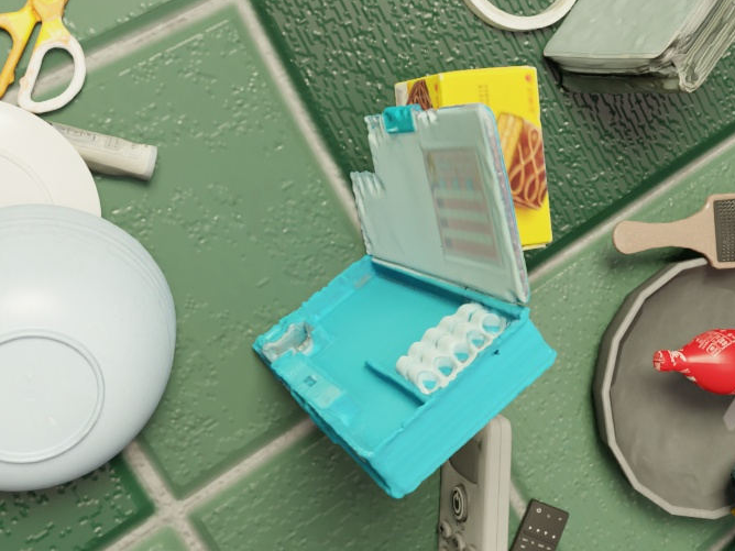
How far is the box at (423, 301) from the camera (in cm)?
51.4
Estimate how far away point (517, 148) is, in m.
0.576
